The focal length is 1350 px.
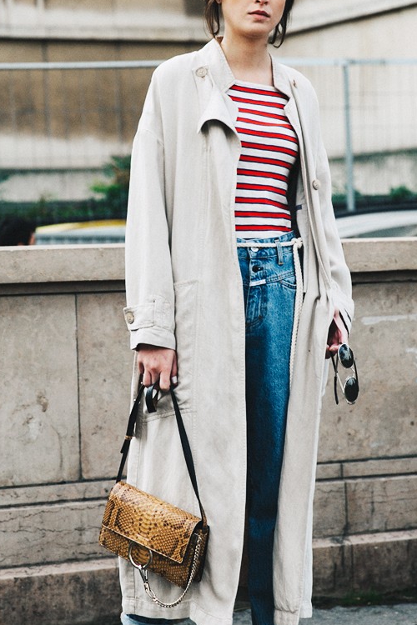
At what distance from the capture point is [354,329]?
5275mm

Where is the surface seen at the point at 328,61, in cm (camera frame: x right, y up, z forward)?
(88, 184, 986)

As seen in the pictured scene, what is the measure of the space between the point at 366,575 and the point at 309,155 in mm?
2105

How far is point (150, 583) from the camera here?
3.65m

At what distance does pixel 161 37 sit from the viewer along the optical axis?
58.0ft

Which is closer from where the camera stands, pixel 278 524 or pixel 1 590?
pixel 278 524

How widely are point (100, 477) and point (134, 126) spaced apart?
29.6 ft

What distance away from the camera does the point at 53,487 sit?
16.1ft

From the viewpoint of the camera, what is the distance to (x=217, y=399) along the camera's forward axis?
358 centimetres

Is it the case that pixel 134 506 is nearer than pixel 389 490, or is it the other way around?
pixel 134 506

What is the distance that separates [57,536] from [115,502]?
125 centimetres

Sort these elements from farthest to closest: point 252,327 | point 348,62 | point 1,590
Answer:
point 348,62 → point 1,590 → point 252,327

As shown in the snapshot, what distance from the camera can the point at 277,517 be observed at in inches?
146

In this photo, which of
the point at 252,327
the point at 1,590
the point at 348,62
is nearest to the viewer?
the point at 252,327

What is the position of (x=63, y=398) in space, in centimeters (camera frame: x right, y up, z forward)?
(-52, -31, 492)

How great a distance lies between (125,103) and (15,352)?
22.3 ft

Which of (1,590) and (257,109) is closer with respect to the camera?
(257,109)

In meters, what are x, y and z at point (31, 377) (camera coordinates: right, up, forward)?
(-0.64, -0.24, 4.88)

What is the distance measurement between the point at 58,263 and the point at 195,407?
1451 mm

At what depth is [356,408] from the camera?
527cm

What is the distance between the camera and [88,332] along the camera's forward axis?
4.95 metres

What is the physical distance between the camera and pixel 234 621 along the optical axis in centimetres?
492

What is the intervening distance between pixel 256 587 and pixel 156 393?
611 millimetres
